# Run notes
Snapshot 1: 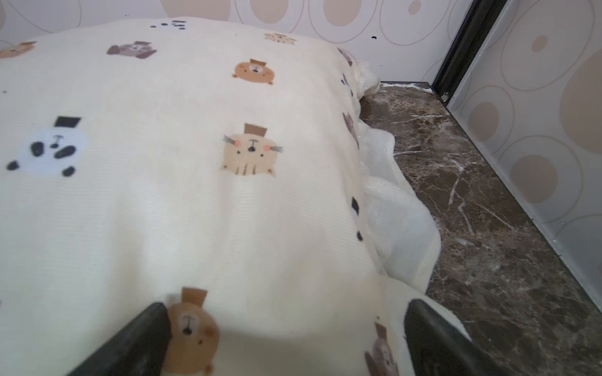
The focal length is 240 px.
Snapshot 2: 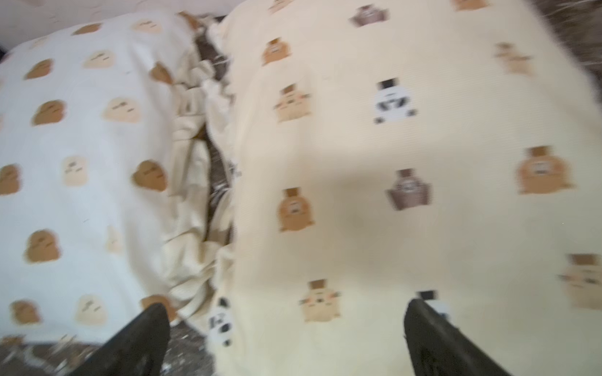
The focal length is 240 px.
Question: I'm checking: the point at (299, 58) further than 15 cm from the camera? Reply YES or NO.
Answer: YES

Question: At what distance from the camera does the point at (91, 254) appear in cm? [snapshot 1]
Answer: 8.8 cm

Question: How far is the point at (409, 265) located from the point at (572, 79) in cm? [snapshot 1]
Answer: 27.2 cm

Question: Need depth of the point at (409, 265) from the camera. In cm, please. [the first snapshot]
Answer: 21.2 cm

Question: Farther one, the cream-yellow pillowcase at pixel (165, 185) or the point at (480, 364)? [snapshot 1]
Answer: the cream-yellow pillowcase at pixel (165, 185)

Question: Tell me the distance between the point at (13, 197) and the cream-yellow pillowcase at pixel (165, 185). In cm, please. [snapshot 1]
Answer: 5.8 cm

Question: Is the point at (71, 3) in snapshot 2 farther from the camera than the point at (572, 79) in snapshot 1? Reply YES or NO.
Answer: YES

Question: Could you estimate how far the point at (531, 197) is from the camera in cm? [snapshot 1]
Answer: 33.5 cm

